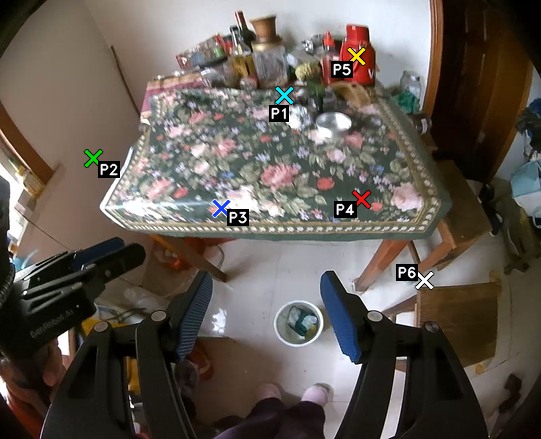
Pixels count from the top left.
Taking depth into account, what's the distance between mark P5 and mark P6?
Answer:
1009 millimetres.
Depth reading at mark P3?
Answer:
345 millimetres.
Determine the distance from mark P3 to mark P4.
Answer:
224 millimetres.
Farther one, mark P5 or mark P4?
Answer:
Mark P5.
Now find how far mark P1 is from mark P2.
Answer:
896 millimetres.
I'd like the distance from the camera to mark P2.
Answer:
713 millimetres.
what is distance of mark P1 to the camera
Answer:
491 millimetres.
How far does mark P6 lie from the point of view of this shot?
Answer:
787 millimetres.
